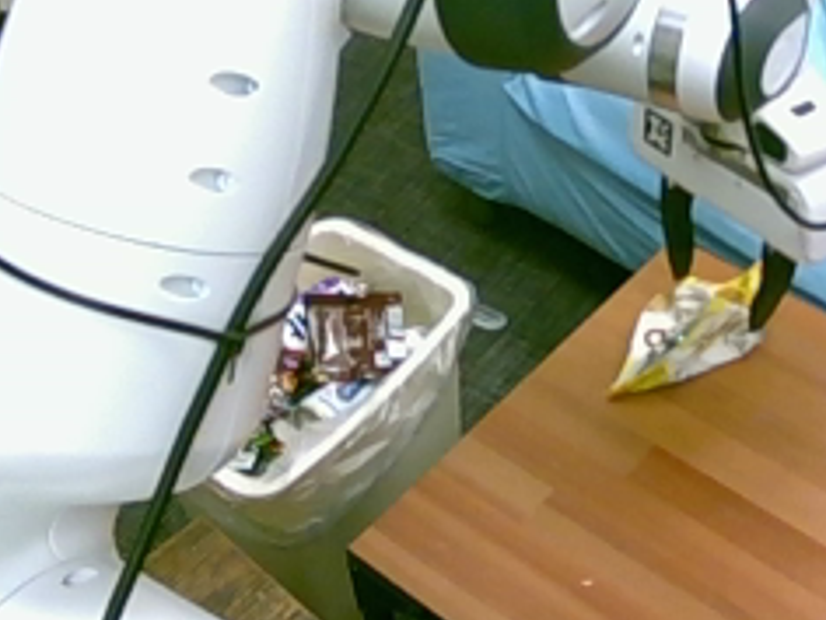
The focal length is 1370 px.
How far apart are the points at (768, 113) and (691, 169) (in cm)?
11.6
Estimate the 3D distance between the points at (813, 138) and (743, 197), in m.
0.089
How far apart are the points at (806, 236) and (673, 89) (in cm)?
17.2
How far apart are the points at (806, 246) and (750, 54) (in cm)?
18.6
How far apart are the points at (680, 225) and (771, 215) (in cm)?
12.1
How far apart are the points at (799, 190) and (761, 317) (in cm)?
14.6
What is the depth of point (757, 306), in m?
1.047
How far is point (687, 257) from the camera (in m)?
1.109
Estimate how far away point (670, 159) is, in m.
1.052
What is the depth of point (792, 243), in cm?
97.3
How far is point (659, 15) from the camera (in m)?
0.831
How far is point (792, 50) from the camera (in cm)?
86.0
